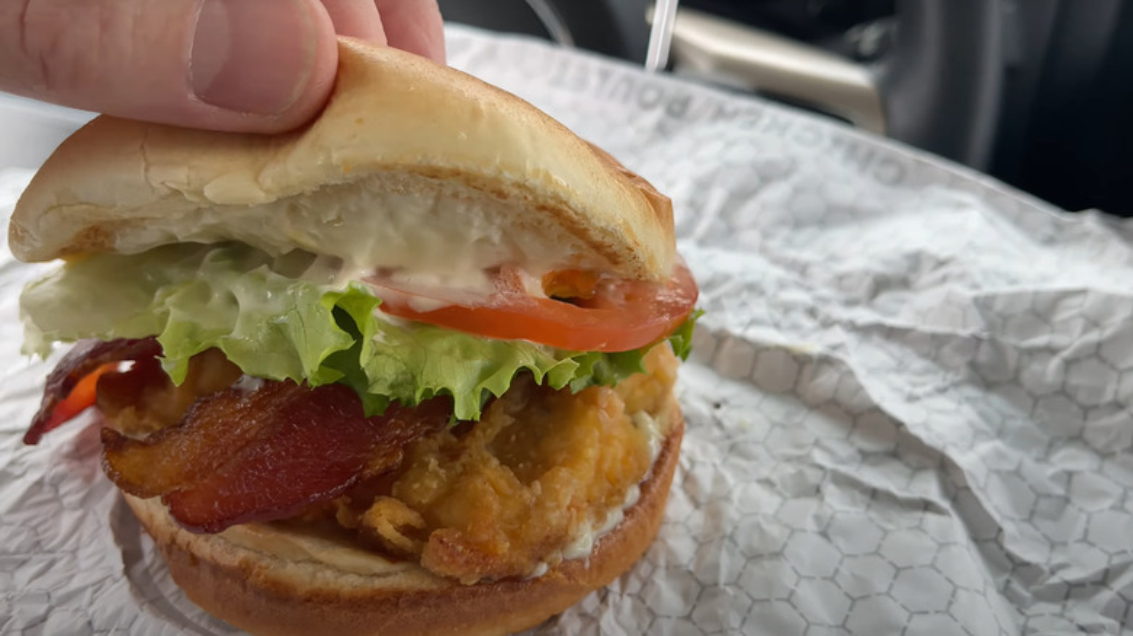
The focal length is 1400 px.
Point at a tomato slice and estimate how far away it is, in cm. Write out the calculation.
Pixel: (552, 317)
Edge pixels: (381, 305), (689, 311)
Size in pixels = √((689 − 381)² + (311 − 305)²) = 308 px
Actual size ≈ 5.2 cm
Distance = focal length × actual size / size in pixels = 1400 × 5.2 / 308 = 23.6 cm
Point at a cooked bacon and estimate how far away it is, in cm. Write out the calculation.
Pixel: (263, 452)
Edge pixels: (112, 478), (446, 420)
Size in pixels = √((446 − 112)² + (478 − 420)²) = 339 px
Actual size ≈ 5.8 cm
Distance = focal length × actual size / size in pixels = 1400 × 5.8 / 339 = 24.0 cm
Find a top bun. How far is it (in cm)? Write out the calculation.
Pixel: (358, 183)
Edge pixels: (32, 183), (666, 201)
Size in pixels = √((666 − 32)² + (201 − 183)²) = 634 px
Actual size ≈ 9.9 cm
Distance = focal length × actual size / size in pixels = 1400 × 9.9 / 634 = 21.9 cm
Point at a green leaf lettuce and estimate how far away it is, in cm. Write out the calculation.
Pixel: (295, 325)
Edge pixels: (34, 285), (684, 355)
Size in pixels = √((684 − 34)² + (355 − 285)²) = 654 px
Actual size ≈ 10.8 cm
Distance = focal length × actual size / size in pixels = 1400 × 10.8 / 654 = 23.1 cm
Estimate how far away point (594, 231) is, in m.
0.226
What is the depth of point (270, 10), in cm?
20.3
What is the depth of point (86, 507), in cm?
27.8
